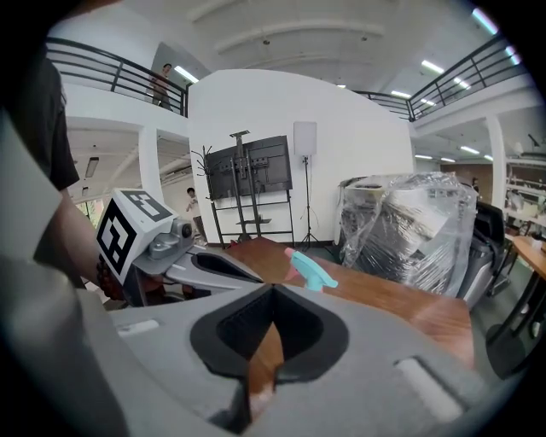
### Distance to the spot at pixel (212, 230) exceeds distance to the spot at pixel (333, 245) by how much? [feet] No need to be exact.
2 ft

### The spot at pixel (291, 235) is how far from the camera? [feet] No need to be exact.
6 ft

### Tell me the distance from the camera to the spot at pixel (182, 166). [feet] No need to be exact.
11 ft

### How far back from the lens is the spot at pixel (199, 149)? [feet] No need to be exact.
6 ft

